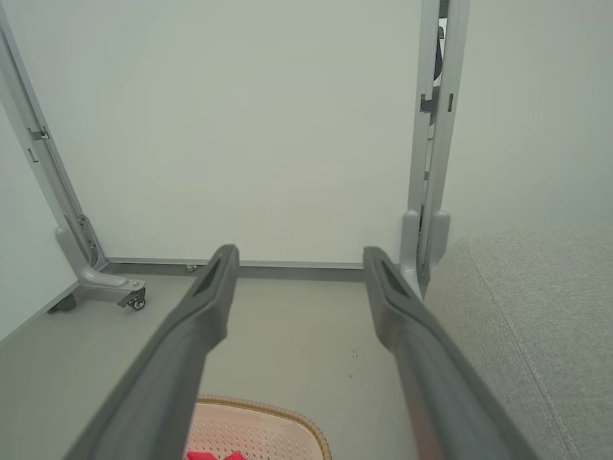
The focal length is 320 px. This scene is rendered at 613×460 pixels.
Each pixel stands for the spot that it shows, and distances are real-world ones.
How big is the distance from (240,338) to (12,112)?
75.7 centimetres

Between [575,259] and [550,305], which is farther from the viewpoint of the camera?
[575,259]

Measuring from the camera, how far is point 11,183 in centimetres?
67.7

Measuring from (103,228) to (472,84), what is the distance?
41.29 inches

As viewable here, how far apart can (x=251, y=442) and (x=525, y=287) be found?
1.409 feet

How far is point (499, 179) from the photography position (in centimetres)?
70.8

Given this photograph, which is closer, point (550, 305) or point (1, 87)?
point (550, 305)

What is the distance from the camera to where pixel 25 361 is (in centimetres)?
72.8

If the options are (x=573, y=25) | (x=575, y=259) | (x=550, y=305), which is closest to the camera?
(x=550, y=305)

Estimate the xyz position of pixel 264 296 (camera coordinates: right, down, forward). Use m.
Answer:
(-0.122, 0.189, 0.885)

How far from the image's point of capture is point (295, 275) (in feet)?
3.164

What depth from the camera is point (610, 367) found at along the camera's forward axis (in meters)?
0.248

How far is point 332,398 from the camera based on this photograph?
0.601 metres

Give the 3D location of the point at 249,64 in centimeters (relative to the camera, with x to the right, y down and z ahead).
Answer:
(-12.3, -35.8, 66.7)

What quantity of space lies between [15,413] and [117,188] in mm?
576

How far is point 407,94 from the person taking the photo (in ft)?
2.160

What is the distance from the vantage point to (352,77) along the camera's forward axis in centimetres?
65.5

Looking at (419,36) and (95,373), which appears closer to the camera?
(419,36)

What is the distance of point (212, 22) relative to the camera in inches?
24.99

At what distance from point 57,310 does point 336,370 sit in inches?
33.52

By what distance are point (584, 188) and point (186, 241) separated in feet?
3.258

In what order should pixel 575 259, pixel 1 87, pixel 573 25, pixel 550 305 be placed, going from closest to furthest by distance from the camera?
pixel 550 305 < pixel 575 259 < pixel 573 25 < pixel 1 87

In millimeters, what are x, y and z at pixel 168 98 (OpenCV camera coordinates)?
(-328, -314, 719)
